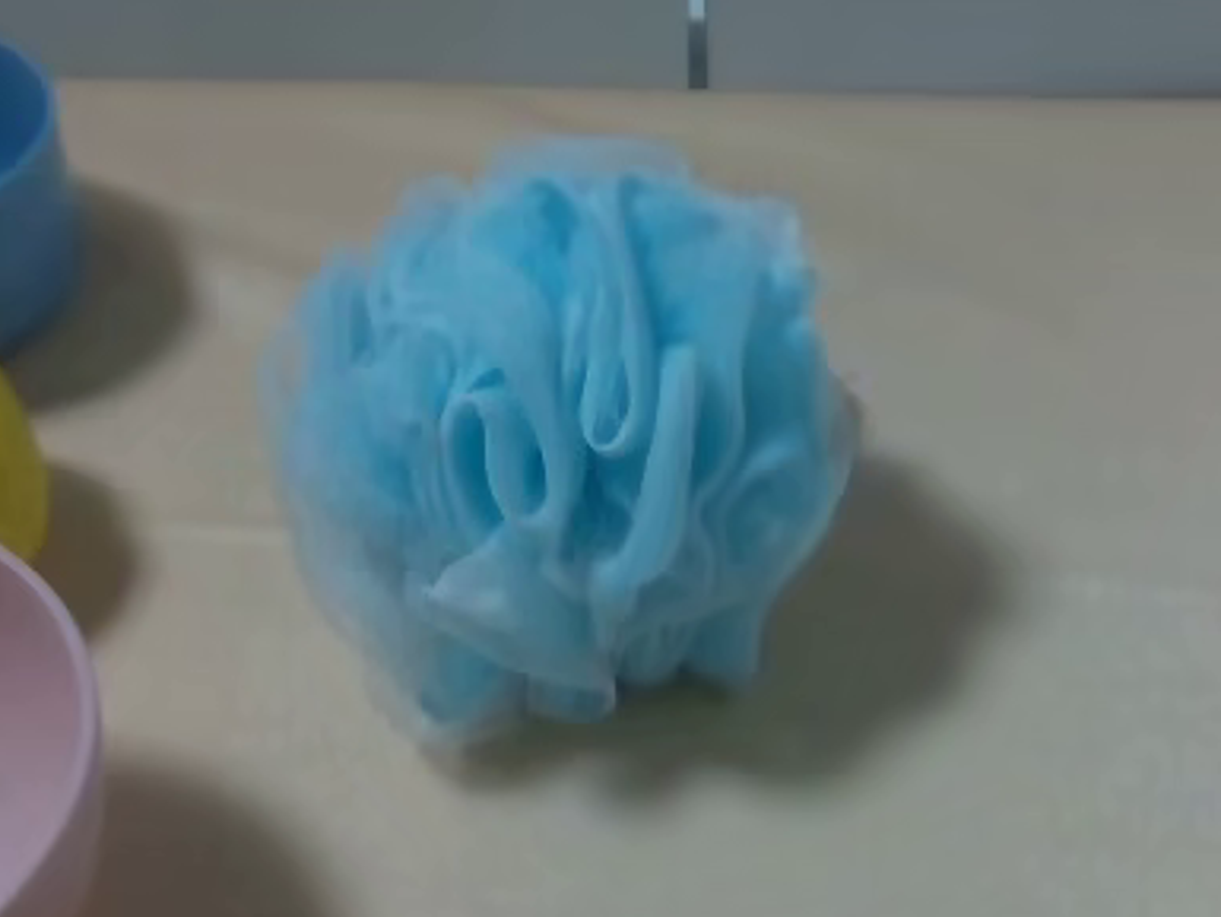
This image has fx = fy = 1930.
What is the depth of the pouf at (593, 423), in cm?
44.9
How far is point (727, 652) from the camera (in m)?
0.484
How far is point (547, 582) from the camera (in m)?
0.437
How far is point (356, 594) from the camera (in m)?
0.452
